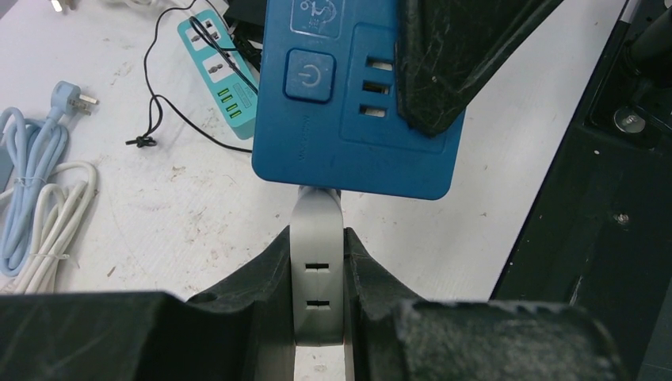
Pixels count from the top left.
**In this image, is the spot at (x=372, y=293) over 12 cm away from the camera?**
Nope

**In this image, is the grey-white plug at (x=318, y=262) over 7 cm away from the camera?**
Yep

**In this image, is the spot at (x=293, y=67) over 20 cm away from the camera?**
Nope

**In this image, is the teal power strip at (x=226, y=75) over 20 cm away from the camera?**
Yep

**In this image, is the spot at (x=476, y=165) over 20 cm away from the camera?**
Yep

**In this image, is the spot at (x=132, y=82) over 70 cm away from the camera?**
Nope

